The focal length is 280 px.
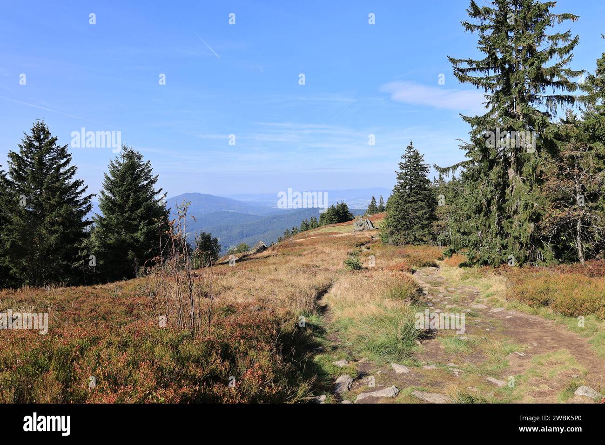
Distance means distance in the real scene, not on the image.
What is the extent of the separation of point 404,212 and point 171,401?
92.1 ft

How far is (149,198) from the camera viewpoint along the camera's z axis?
24844 millimetres

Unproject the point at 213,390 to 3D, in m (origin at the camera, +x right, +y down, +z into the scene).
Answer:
(-1.23, 2.32, 3.82)

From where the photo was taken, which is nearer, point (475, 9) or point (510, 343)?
point (510, 343)

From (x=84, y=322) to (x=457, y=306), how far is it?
37.6 ft

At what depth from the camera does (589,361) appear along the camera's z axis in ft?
16.6

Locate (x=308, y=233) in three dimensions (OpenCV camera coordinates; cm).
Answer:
(127, 239, 6056)

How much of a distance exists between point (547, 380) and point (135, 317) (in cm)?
957

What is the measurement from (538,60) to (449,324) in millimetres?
11331

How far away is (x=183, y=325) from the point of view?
583cm

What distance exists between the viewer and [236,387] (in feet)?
13.5

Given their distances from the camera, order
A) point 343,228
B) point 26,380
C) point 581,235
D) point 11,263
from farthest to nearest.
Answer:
point 343,228
point 11,263
point 581,235
point 26,380

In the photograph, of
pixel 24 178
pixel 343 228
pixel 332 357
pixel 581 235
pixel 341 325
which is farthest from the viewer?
pixel 343 228

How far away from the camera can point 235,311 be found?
28.5 feet

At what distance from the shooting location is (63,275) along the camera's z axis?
21.2 meters

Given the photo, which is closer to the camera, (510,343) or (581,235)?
(510,343)

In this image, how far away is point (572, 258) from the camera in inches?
483

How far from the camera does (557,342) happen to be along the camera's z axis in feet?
20.1

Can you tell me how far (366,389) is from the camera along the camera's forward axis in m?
4.87

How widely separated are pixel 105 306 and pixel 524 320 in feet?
43.0

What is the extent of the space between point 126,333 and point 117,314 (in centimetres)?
411

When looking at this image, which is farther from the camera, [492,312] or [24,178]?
[24,178]

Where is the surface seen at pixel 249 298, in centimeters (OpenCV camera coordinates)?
(-203, 290, 1065)
